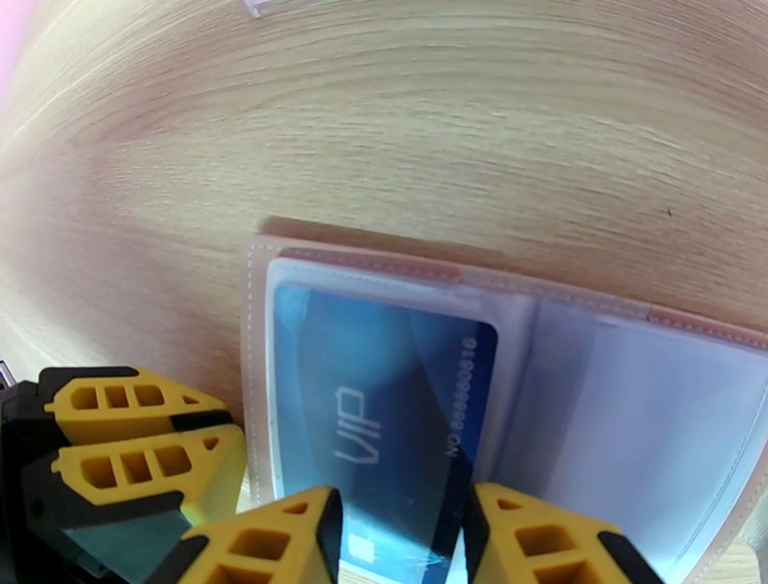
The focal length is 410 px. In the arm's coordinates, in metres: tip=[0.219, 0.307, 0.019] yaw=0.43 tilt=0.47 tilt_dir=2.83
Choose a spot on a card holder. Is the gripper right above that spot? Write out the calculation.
Card holder: pixel (404, 288)
Going straight down, the gripper lands at: (412, 494)
Error right in the image ≈ -0.003 m
Error up in the image ≈ 0.052 m
Image right, in the arm's axes = (cos(yaw), sin(yaw)) = (cos(0.43), sin(0.43)) = (0.909, 0.417)
Image up, in the arm's axes = (-sin(yaw), cos(yaw)) = (-0.417, 0.909)
Move = error right × image right + error up × image up = -0.003 × (0.909, 0.417) + 0.052 × (-0.417, 0.909) = (-0.024, 0.046) m
New position = tip + move = (0.219, 0.307) + (-0.024, 0.046) = (0.195, 0.353) m
Length of the move = √((-0.024)² + 0.046²) = 0.052 m
Lined up (within 0.02 m)? 0.052 ≥ 0.02, so no
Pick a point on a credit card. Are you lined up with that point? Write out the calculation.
Credit card: pixel (385, 422)
Going straight down, the gripper lands at: (412, 494)
Error right in the image ≈ -0.007 m
Error up in the image ≈ 0.021 m
Image right, in the arm's axes = (cos(yaw), sin(yaw)) = (cos(0.43), sin(0.43)) = (0.909, 0.417)
Image up, in the arm's axes = (-sin(yaw), cos(yaw)) = (-0.417, 0.909)
Move = error right × image right + error up × image up = -0.007 × (0.909, 0.417) + 0.021 × (-0.417, 0.909) = (-0.015, 0.016) m
New position = tip + move = (0.219, 0.307) + (-0.015, 0.016) = (0.204, 0.323) m
Length of the move = √((-0.015)² + 0.016²) = 0.022 m
Lined up (within 0.02 m)? 0.022 ≥ 0.02, so no
